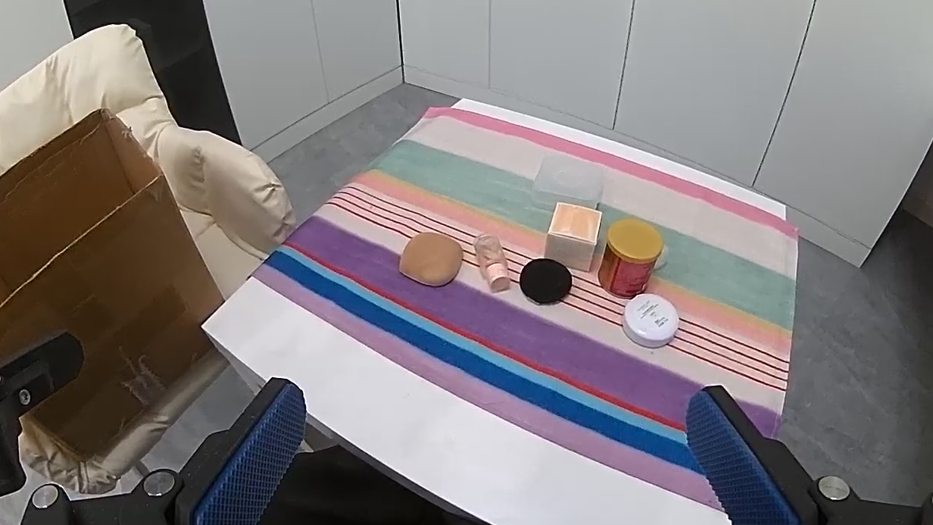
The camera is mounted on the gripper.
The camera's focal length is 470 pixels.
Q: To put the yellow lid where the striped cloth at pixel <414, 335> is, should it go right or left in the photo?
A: left
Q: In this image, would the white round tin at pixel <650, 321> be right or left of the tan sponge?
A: right
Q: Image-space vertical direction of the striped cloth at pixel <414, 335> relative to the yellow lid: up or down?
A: down
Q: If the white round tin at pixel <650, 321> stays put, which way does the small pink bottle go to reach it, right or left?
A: right
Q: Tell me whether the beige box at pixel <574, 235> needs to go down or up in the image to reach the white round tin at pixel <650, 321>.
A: down
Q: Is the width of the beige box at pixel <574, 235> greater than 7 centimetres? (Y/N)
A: N
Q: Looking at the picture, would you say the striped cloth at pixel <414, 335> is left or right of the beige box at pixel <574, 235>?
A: left
